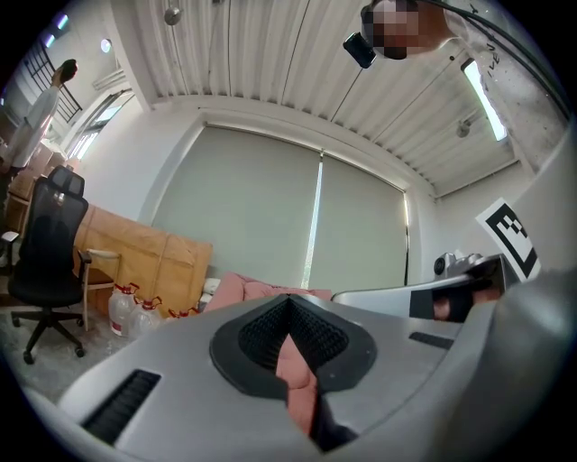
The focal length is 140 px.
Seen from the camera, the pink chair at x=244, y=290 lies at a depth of 64 centimeters.
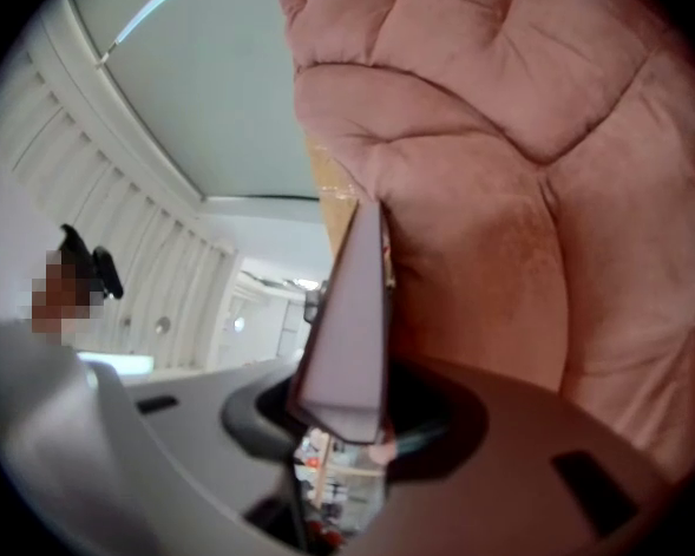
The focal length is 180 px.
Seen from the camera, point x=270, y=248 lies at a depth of 219 centimeters.
